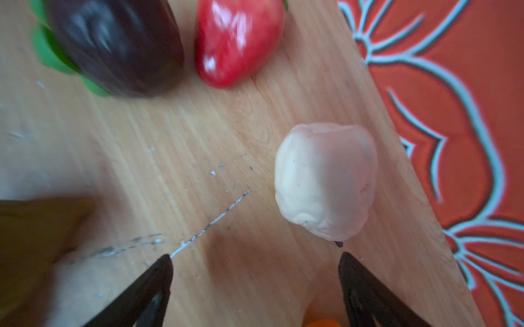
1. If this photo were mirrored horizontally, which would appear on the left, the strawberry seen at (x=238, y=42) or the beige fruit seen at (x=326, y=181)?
The beige fruit.
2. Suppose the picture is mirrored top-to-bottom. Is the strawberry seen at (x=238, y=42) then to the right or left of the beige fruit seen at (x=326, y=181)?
Left.
